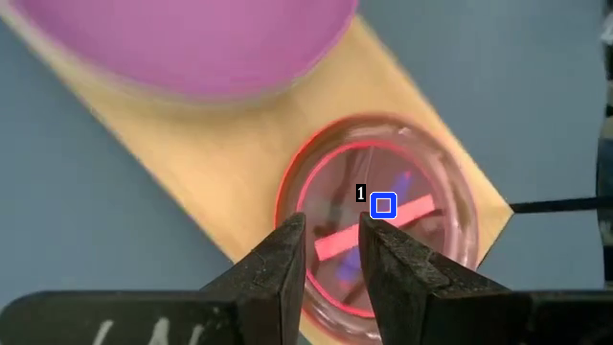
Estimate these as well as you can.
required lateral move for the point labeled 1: Right.
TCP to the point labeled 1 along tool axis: 4.0 inches.
